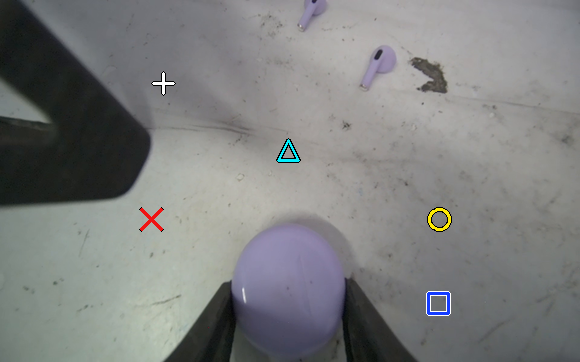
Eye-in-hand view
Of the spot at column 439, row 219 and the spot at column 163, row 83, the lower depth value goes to the spot at column 439, row 219.
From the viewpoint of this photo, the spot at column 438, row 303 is 100mm away.
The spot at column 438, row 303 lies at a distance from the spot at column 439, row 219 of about 39mm.
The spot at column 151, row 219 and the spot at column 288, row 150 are 85mm apart.
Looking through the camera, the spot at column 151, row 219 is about 111mm away.
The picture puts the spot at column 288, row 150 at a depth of 124mm.
